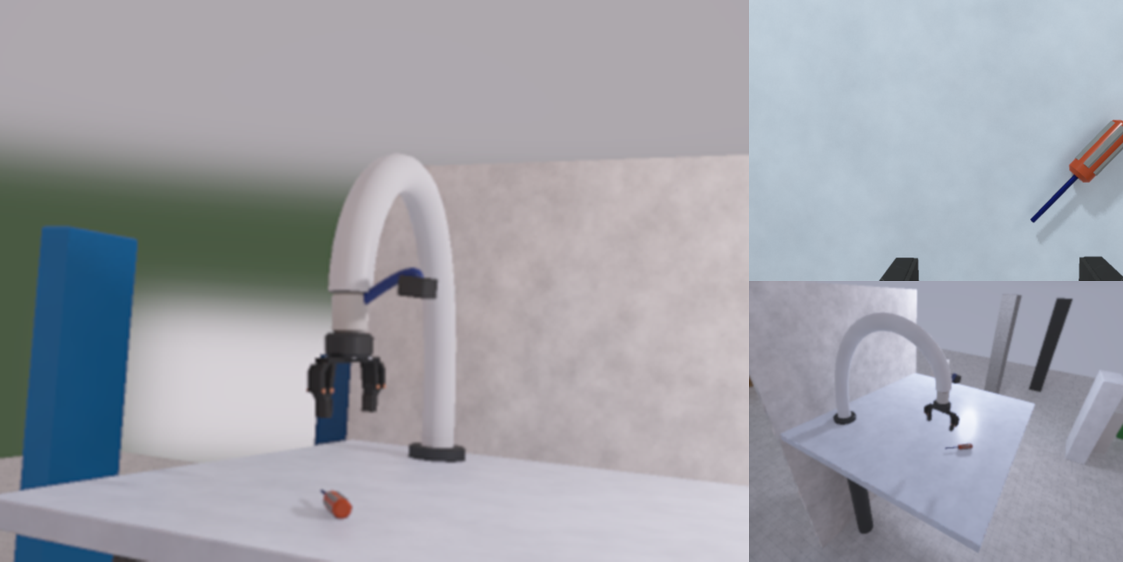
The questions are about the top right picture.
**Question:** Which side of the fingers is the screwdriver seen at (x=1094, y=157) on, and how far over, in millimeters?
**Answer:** For the screwdriver seen at (x=1094, y=157): 77 millimeters to the right.

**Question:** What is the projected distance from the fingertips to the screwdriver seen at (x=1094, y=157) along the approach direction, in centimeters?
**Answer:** Estimated 7 centimeters.

